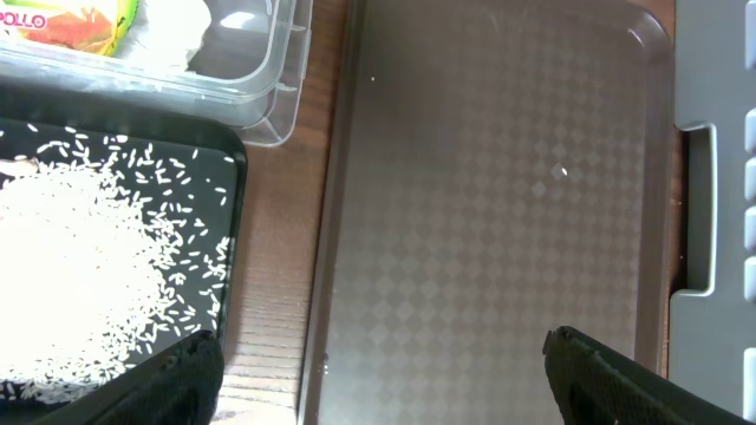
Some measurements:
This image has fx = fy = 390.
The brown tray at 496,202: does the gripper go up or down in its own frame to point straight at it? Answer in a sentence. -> In the end effector's frame, pointing straight at the brown tray at 496,202 requires the gripper to move down.
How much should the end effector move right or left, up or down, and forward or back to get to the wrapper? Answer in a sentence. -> It's 17.7 cm to the left, 7.4 cm up and 17.2 cm forward.
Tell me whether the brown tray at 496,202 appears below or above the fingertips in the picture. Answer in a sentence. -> The brown tray at 496,202 appears above the fingertips in the picture.
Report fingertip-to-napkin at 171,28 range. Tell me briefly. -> Something like 23.9 cm.
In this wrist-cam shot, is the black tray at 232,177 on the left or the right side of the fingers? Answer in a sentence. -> I'm going with left.
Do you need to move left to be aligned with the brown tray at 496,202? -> No
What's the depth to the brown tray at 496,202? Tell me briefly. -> Somewhere near 31.0 cm.
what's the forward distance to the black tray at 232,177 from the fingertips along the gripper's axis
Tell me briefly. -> 17.4 cm in the pointing direction.
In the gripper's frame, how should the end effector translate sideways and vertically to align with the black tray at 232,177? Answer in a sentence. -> To center the black tray at 232,177 on the tool axis, the gripper moves 10.1 cm to the left and 2.1 cm down.
